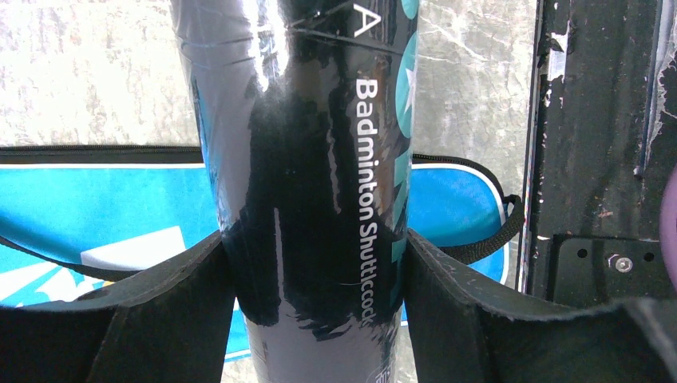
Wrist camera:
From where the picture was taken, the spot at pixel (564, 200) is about 22.9 cm away.
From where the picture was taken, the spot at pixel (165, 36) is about 24.8 cm away.
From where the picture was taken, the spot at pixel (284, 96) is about 7.7 cm away.
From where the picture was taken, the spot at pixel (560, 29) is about 22.1 cm away.
